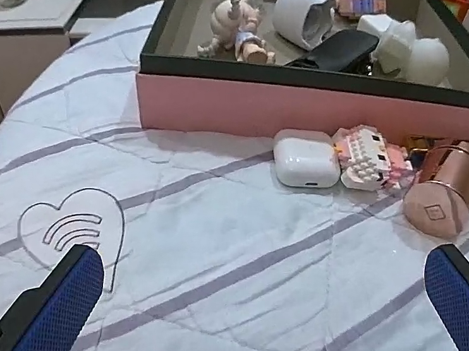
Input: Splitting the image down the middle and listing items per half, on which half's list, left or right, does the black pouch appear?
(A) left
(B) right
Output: B
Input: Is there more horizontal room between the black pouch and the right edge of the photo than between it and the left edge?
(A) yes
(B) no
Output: B
